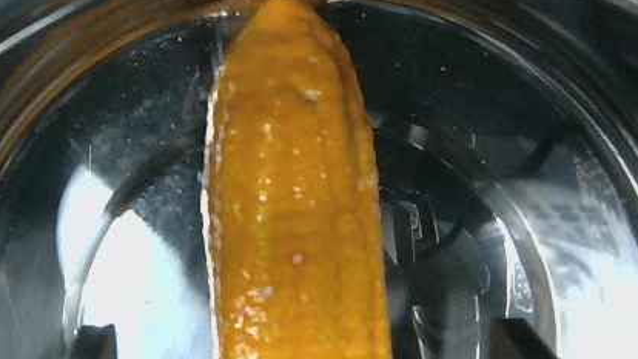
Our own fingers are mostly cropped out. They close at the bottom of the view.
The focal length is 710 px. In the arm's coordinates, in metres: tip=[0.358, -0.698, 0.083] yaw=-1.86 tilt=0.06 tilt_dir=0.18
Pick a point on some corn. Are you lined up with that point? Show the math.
Corn: pixel (290, 201)
Where the gripper would land: (300, 350)
Error right in the image ~ -0.002 m
Error up in the image ~ 0.034 m
Image right, in the arm's axes = (cos(yaw), sin(yaw)) = (cos(-1.86), sin(-1.86)) = (-0.285, -0.958)
Image up, in the arm's axes = (-sin(yaw), cos(yaw)) = (0.958, -0.285)
Move = error right * image right + error up * image up = -0.002 * (-0.285, -0.958) + 0.034 * (0.958, -0.285) = (0.033, -0.008) m
Goal = tip + move = (0.358, -0.698) + (0.033, -0.008) = (0.391, -0.706) m
Length of the move = sqrt(0.033**2 + (-0.008)**2) = 0.034 m
Lined up (within 0.02 m)? 0.034 >= 0.02, so no
